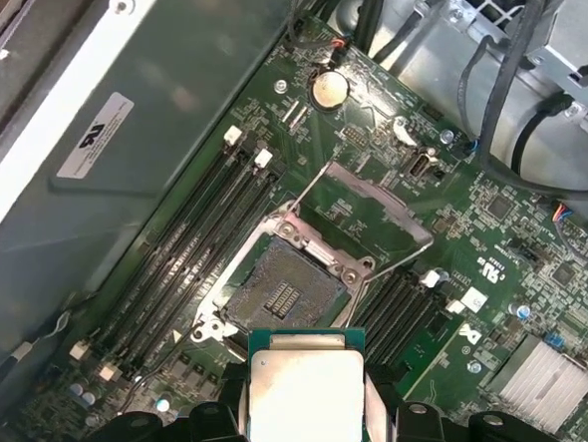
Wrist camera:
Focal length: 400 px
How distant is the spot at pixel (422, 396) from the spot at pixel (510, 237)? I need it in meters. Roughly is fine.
0.11
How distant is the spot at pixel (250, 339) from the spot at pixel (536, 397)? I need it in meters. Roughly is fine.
0.20
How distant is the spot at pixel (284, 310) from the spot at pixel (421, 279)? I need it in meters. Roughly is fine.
0.08
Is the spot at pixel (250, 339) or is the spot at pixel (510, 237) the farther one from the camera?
spot at pixel (510, 237)
